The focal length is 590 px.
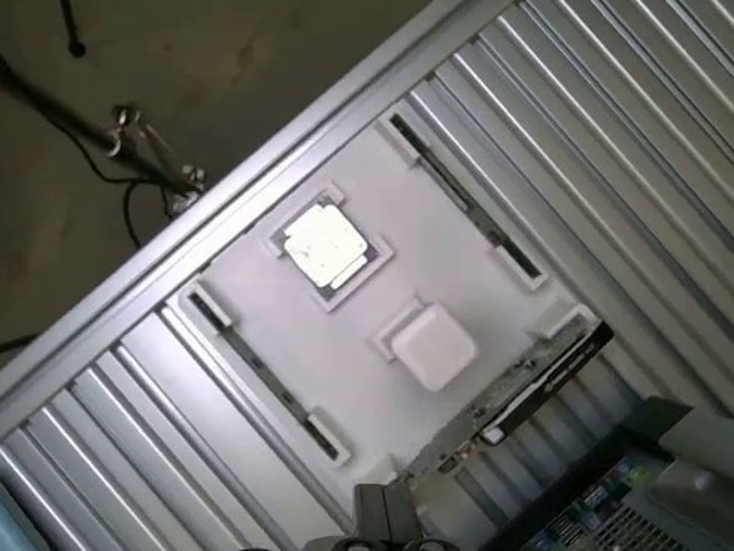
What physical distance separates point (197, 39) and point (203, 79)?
9.4 cm

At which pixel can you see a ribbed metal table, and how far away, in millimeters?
[700, 141], 406 millimeters

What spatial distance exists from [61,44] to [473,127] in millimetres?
1223

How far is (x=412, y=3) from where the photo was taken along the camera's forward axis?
4.241 feet

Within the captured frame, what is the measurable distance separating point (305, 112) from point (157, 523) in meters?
0.29

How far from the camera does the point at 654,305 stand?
399 millimetres

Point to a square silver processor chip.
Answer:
[328,245]

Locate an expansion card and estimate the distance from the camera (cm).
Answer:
[534, 380], 31.2 cm

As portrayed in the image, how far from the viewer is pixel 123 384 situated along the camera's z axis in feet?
1.25

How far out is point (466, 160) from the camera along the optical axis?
15.79 inches

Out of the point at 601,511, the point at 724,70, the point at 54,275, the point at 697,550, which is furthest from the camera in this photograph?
the point at 54,275

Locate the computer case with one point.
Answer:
(675, 505)

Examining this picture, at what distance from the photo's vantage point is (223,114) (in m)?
1.27

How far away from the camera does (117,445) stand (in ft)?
1.25

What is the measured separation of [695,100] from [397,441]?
30.5 centimetres

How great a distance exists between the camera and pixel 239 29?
4.229 ft

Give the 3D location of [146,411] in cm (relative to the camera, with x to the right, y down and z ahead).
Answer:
(-14.6, 9.0, 38.1)

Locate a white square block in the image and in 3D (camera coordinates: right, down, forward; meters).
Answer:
[430, 347], at (0.026, 0.029, 0.241)

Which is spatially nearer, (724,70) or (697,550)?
(697,550)

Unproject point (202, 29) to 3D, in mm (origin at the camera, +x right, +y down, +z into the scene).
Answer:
(-367, -547, 1287)

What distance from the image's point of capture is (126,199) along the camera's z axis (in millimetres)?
1246

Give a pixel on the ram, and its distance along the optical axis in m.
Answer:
(264, 371), 0.371 m

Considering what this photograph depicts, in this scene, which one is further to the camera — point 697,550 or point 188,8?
point 188,8
